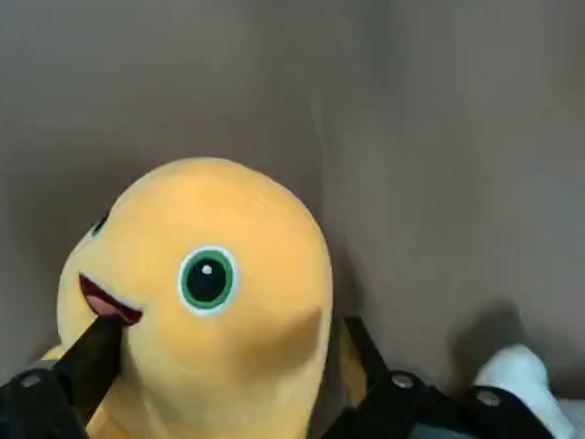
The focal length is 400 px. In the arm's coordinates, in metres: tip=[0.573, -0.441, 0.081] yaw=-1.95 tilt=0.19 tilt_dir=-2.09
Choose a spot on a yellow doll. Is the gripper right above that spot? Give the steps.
Yellow doll: pixel (207, 256)
Going straight down, the gripper lands at: (233, 326)
Offset right in the image ≈ -0.009 m
Offset up in the image ≈ 0.034 m
Image right, in the arm's axes = (cos(yaw), sin(yaw)) = (cos(-1.95), sin(-1.95)) = (-0.370, -0.929)
Image up, in the arm's axes = (-sin(yaw), cos(yaw)) = (0.929, -0.370)
Move = offset right × image right + offset up × image up = -0.009 × (-0.370, -0.929) + 0.034 × (0.929, -0.370) = (0.035, -0.004) m
New position = tip + move = (0.573, -0.441) + (0.035, -0.004) = (0.608, -0.445) m
Length of the move = √(0.035² + (-0.004)²) = 0.035 m
Lined up (within 0.02 m)? 0.035 ≥ 0.02, so no
